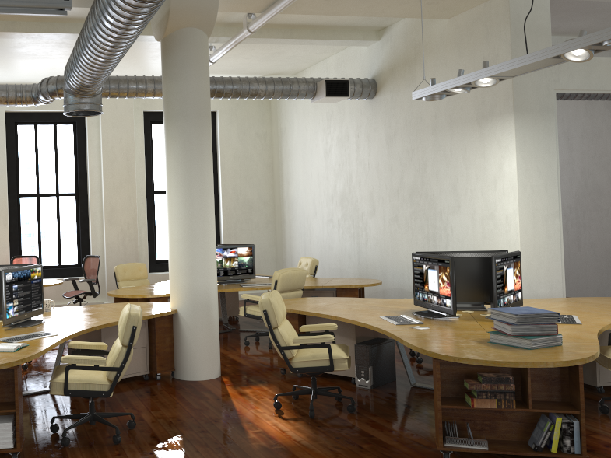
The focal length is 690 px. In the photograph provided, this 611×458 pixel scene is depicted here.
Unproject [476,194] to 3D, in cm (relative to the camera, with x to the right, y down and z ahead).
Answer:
(202, -43, 910)

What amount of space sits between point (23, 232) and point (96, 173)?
702cm

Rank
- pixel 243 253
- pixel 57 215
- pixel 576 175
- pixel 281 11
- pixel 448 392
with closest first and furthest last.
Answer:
pixel 448 392 < pixel 281 11 < pixel 243 253 < pixel 57 215 < pixel 576 175

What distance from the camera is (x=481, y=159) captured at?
29.5 ft

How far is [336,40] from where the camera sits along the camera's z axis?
1058 centimetres

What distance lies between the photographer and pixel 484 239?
9.01 m

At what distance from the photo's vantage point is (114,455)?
483 cm

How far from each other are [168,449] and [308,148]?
8819 millimetres

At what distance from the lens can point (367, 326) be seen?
616cm

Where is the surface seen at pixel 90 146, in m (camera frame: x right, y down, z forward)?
(-4.18, -1.63, 13.07)

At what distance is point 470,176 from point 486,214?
1.78 feet

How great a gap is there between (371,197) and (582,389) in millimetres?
6604

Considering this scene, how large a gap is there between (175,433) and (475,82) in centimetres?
428

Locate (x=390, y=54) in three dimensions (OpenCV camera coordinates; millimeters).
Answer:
(1203, -2575, 10626)

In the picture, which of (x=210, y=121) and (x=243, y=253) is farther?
(x=243, y=253)

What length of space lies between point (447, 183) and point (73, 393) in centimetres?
609

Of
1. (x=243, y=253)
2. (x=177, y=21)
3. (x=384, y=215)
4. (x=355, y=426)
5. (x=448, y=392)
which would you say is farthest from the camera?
(x=384, y=215)

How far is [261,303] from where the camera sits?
19.5 feet

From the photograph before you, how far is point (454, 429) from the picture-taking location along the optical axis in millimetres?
5125

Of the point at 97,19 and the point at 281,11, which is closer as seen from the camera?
the point at 97,19

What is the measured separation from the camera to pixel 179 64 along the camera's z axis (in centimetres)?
713

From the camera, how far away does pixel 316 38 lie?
34.2 feet

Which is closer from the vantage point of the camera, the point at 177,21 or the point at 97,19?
the point at 97,19
